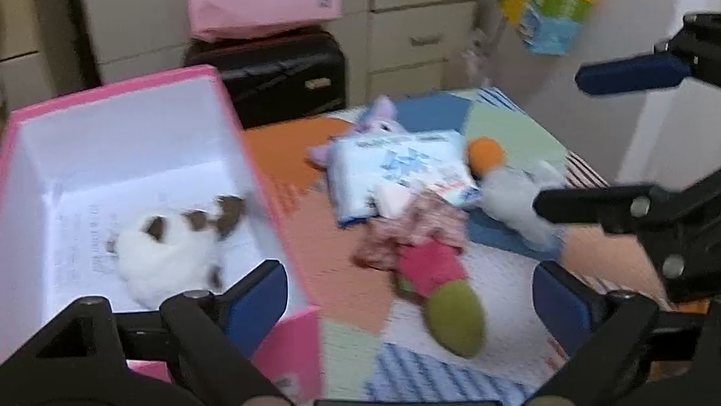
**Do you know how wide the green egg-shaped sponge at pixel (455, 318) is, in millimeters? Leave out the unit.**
41

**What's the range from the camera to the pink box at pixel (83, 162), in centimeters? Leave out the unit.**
39.4

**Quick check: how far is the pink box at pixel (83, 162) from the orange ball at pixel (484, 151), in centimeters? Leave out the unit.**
39.4

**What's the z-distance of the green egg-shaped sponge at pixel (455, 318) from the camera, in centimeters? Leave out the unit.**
32.0

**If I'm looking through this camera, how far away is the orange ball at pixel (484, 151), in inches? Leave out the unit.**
18.4

